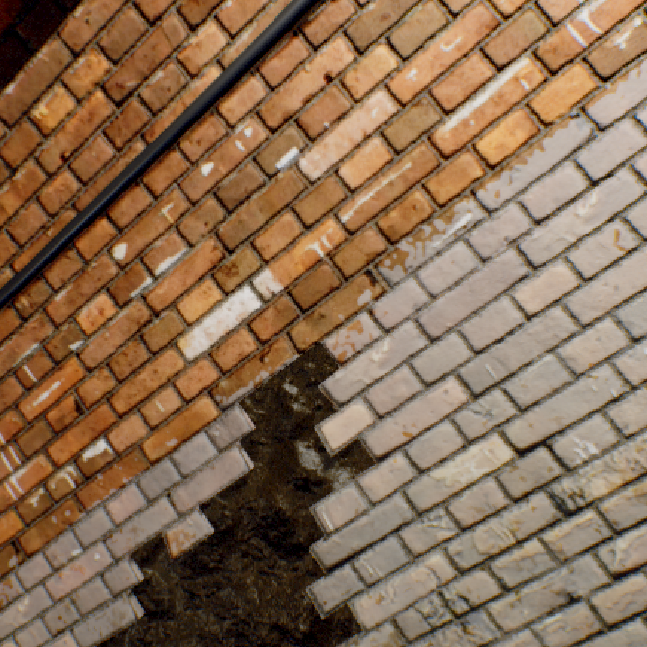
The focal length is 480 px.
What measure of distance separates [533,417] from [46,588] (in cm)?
170

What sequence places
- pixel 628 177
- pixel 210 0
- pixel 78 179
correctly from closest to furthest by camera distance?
pixel 628 177 < pixel 210 0 < pixel 78 179

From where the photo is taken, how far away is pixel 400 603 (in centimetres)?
135

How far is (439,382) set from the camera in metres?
1.33

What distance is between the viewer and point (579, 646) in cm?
128

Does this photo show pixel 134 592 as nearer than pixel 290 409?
No

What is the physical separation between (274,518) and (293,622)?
32 centimetres

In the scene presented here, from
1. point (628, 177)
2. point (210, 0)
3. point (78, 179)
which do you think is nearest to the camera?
point (628, 177)

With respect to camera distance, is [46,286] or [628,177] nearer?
[628,177]

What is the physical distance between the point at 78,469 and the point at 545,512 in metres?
1.43

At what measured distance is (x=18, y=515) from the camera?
1.59 metres

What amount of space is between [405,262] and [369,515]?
719mm

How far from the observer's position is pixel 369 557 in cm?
137

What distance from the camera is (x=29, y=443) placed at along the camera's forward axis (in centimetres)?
157

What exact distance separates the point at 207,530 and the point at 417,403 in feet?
2.48

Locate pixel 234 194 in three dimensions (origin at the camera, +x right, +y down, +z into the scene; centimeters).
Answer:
(-27, -38, 140)

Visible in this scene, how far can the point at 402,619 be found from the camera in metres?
1.37

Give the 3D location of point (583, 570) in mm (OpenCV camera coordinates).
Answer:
(658, 633, 1280)

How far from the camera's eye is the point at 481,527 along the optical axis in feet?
4.34

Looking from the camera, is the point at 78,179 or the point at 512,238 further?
the point at 78,179

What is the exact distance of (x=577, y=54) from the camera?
4.09 ft

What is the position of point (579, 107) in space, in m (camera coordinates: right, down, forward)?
(0.63, -0.53, 1.25)

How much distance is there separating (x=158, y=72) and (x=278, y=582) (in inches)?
61.7
